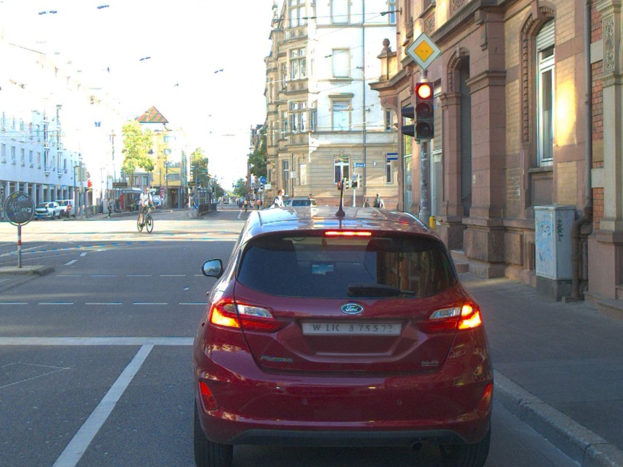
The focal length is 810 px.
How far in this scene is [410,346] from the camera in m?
4.12

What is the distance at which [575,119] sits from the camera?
11654mm

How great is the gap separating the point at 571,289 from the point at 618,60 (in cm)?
307

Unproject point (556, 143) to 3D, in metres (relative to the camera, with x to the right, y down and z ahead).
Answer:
(3.67, -1.29, 12.20)

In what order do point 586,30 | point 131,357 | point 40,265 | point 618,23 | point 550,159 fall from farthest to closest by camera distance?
point 40,265 > point 550,159 > point 586,30 > point 618,23 > point 131,357

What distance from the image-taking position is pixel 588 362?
290 inches

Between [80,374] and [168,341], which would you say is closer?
[80,374]

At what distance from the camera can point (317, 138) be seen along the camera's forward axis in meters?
62.7

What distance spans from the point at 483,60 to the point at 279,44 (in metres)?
63.9

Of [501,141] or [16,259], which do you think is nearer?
[501,141]

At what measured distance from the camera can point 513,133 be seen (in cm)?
1429

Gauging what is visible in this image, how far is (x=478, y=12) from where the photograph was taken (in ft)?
48.1

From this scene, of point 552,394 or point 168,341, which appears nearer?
point 552,394

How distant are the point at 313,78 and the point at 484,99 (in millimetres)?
48467

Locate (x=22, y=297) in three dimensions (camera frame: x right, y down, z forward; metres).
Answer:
(-4.53, 0.96, 12.73)

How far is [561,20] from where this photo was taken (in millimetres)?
12001

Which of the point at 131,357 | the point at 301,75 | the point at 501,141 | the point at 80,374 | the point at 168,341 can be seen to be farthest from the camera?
the point at 301,75

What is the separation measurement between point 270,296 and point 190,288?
10344 millimetres

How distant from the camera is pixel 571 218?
1135cm

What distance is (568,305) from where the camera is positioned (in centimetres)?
1081

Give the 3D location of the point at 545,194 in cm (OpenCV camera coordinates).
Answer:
(380, -60, 1328)

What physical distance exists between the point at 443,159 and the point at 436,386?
14.1 m

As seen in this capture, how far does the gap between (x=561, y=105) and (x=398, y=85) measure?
12.3 m
